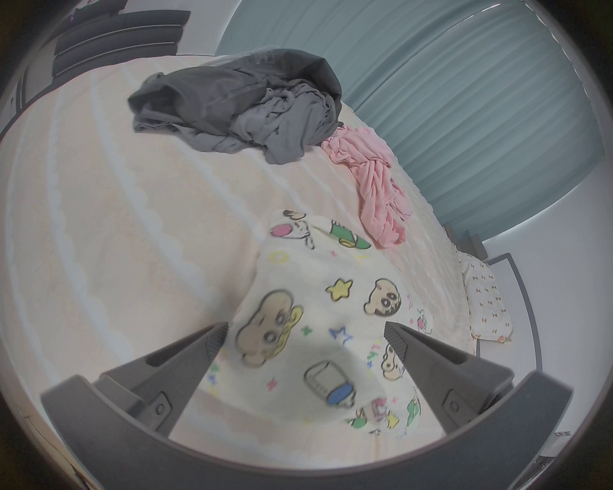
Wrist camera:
From the camera, how far is the spot at (371, 135)? -> about 0.32 meters
Checking: how far is the spot at (354, 267) from my camera right now? -> about 0.14 meters
By how much does the camera's distance to the spot at (271, 119) exceed its distance to the spot at (214, 385)? -> about 0.10 meters
Could you estimate how far the spot at (446, 251) is from the camera? -> about 0.75 meters
